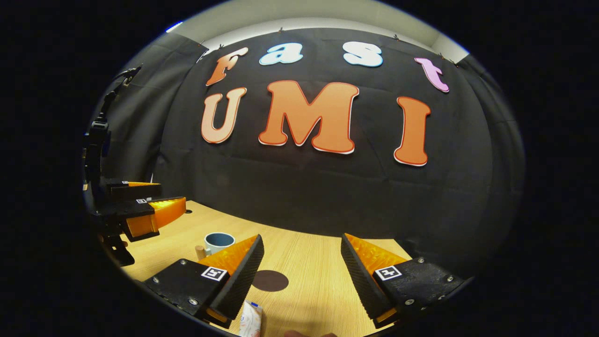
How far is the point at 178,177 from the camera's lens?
647 millimetres

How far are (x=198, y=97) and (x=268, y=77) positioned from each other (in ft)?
1.574

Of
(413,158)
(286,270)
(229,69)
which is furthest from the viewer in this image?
(229,69)

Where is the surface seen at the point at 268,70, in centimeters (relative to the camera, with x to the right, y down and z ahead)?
(-15.4, -53.4, 51.8)

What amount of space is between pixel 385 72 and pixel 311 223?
0.778 metres

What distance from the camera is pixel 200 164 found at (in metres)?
0.640

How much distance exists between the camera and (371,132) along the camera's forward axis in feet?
1.500

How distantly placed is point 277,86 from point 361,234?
0.748 meters

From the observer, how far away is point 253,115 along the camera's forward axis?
0.553 m

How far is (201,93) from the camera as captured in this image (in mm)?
608

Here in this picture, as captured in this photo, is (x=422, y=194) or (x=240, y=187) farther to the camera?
(x=240, y=187)

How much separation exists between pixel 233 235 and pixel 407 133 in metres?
0.752

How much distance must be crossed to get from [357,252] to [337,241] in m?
0.459

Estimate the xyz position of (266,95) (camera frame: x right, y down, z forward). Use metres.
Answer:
(-0.149, -0.366, 0.531)

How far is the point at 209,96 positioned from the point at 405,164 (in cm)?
99.7

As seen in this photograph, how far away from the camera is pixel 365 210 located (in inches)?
19.43

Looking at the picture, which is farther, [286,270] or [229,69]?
[229,69]

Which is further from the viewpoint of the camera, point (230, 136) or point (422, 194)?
point (230, 136)

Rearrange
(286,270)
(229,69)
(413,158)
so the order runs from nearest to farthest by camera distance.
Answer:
(286,270)
(413,158)
(229,69)

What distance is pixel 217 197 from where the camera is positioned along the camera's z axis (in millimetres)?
628

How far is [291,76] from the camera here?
0.497 metres

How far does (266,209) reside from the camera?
57.6cm

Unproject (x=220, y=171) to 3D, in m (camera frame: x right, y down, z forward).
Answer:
(-0.374, -0.007, 0.612)
